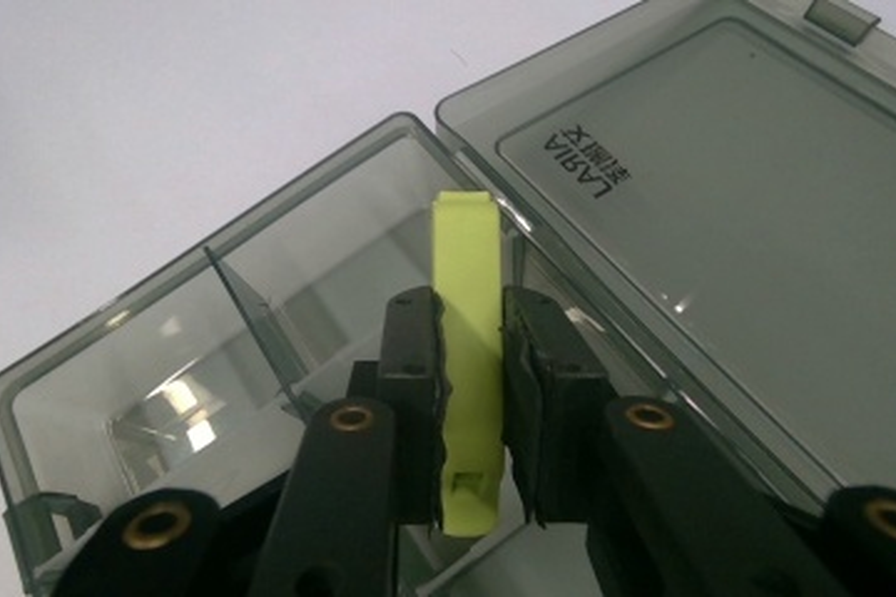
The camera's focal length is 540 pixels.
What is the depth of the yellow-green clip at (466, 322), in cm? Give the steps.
True size ≈ 5.9 cm
Edge pixels: (465, 192), (470, 535)
Apparent size = √((470 − 465)² + (535 − 192)²) = 343 px
Depth = focal length × true size ÷ apparent size = 540 × 5.9 ÷ 343 = 9.3 cm
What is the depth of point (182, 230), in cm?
19.4
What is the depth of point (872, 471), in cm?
12.9
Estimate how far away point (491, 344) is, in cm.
9.0
